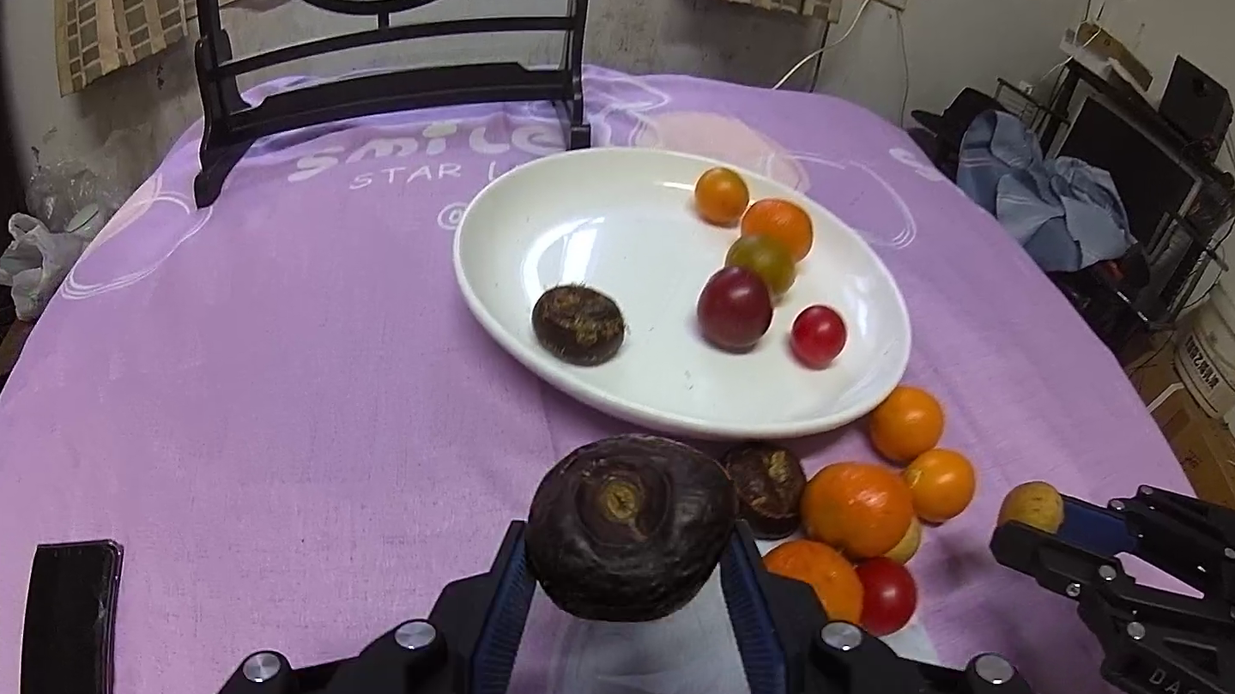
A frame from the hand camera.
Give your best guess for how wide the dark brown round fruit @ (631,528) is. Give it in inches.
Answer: 1.6 inches
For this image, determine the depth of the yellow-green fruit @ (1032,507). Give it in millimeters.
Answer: 148 millimeters
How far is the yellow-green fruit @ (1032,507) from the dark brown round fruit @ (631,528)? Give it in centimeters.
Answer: 15.3 centimeters
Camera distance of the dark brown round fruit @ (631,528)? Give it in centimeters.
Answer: 10.5 centimeters
